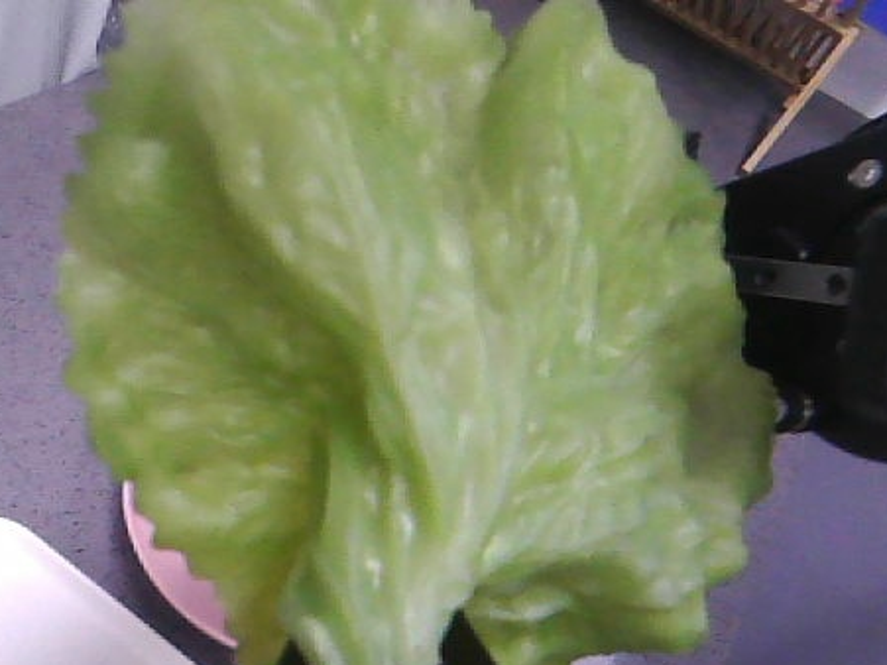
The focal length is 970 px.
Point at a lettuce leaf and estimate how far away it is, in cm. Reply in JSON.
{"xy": [398, 296], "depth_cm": 10.1}
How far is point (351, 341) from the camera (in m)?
0.102
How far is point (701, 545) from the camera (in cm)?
12.5
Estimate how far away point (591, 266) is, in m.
0.111
